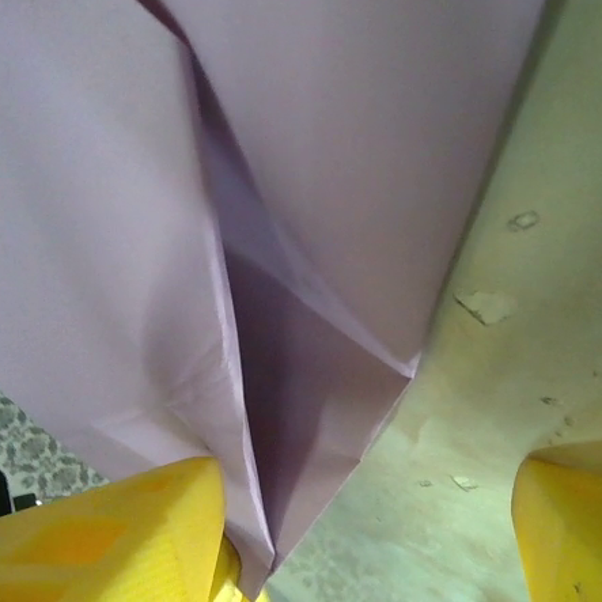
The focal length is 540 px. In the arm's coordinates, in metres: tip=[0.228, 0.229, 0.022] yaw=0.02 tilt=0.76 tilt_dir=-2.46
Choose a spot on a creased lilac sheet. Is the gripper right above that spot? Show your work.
Creased lilac sheet: at (192, 261)
Going straight down, the gripper lands at: (415, 420)
Offset right in the image ≈ -0.041 m
Offset up in the image ≈ 0.026 m
Image right, in the arm's axes = (cos(yaw), sin(yaw)) = (cos(0.02), sin(0.02)) = (1.000, 0.020)
Image up, in the arm's axes = (-sin(yaw), cos(yaw)) = (-0.020, 1.000)
Move = offset right * image right + offset up * image up = -0.041 * (1.000, 0.020) + 0.026 * (-0.020, 1.000) = (-0.042, 0.025) m
New position = tip + move = (0.228, 0.229) + (-0.042, 0.025) = (0.186, 0.254) m
Length of the move = sqrt((-0.042)^2 + 0.025^2) = 0.049 m
Lined up (within 0.02 m)? 0.049 >= 0.02, so no
